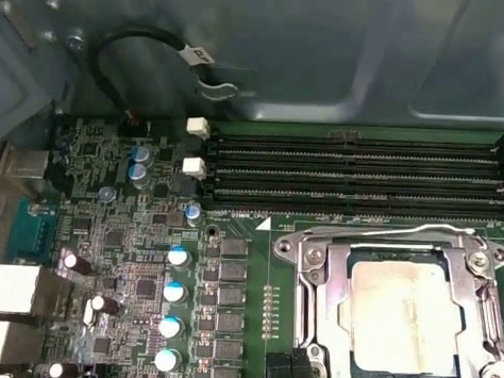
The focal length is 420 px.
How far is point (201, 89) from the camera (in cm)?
18.7
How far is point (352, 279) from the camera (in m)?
0.172
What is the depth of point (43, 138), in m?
0.195
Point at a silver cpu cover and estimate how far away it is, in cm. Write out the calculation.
Pixel: (399, 318)
Endpoints: (295, 325), (501, 321)
Span in pixels = sqrt((501 - 295)**2 + (325 - 321)**2) = 206 px
Physical span ~ 8.3 cm
Depth = focal length * physical span / span in pixels = 420 * 8.3 / 206 = 16.9 cm
